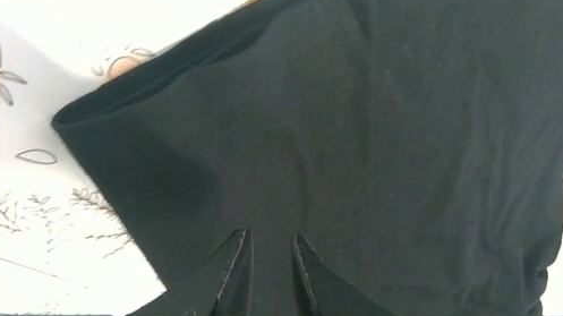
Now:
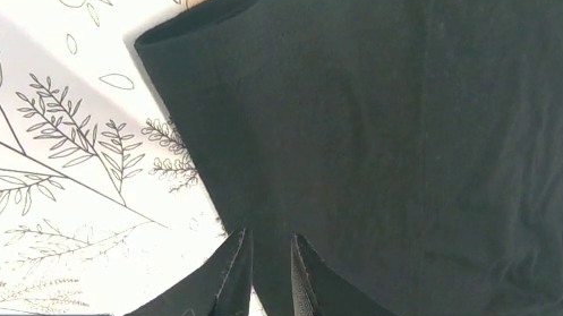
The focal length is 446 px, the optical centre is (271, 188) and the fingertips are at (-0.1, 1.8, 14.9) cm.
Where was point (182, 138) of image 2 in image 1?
[113, 205]
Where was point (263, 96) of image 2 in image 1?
[199, 158]
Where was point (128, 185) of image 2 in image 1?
[57, 255]
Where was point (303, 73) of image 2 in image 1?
[240, 132]
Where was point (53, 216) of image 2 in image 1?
out of view
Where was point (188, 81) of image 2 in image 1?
[116, 151]
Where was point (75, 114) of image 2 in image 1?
out of view
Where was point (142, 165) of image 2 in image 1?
[70, 235]
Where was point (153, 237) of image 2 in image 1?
[88, 302]
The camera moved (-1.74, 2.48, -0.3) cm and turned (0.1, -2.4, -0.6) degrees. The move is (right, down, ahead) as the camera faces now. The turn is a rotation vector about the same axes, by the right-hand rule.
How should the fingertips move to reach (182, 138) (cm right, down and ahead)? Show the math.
Same point in image 1: (113, 205)
Lens distortion: small
Without the rotation = (113, 205) rotated by (-0.1, 2.4, 0.6) degrees = (134, 204)
Disparity in y = 204 - 138 = 66 px
Pixels from centre = 204 - 188 = 16 px
Depth = (focal length · move down - pixels from centre · move ahead) / disparity = (446 · 2.48 - 16 · (-0.3)) / 66 = (1106.08 - (-4.8)) / 66 = 1110.88 / 66 = 16.8 cm
Right of the camera = (x - centre x) · depth / focal length = (182 - 271) · 16.8 / 446 = -3.4 cm
Down from the camera = (y - centre y) · depth / focal length = (138 - 188) · 16.8 / 446 = -1.9 cm
From the fingertips = (right, down, depth) - fingertips = (-3.4, -1.9, 16.8) - (-0.1, 1.8, 14.9) = (-3.3, -3.7, 1.9) cm
Between the fingers? no
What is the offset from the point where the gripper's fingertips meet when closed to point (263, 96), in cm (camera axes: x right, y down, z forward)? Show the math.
Same point in image 1: (199, 158)
Lens distortion: small
Without the rotation = (199, 158) rotated by (-0.1, 2.4, 0.6) degrees = (218, 158)
Disparity in y = 158 - 96 = 62 px
Pixels from centre = 158 - 188 = -30 px
Depth = (focal length · move down - pixels from centre · move ahead) / disparity = (446 · 2.48 - (-30) · (-0.3)) / 62 = (1106.08 - 9) / 62 = 1097.08 / 62 = 17.7 cm
Right of the camera = (x - centre x) · depth / focal length = (263 - 271) · 17.7 / 446 = -0.3 cm
Down from the camera = (y - centre y) · depth / focal length = (96 - 188) · 17.7 / 446 = -3.7 cm
From the fingertips = (right, down, depth) - fingertips = (-0.3, -3.7, 17.7) - (-0.1, 1.8, 14.9) = (-0.2, -5.5, 2.8) cm
Between the fingers? no
